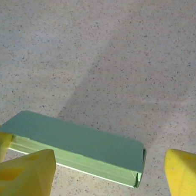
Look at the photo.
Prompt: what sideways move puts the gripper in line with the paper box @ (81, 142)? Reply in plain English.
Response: Taken left-right from the claw, the paper box @ (81, 142) is located 1.1 inches left.

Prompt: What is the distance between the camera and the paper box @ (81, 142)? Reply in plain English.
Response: In camera coordinates, the paper box @ (81, 142) has a depth of 6.3 inches.

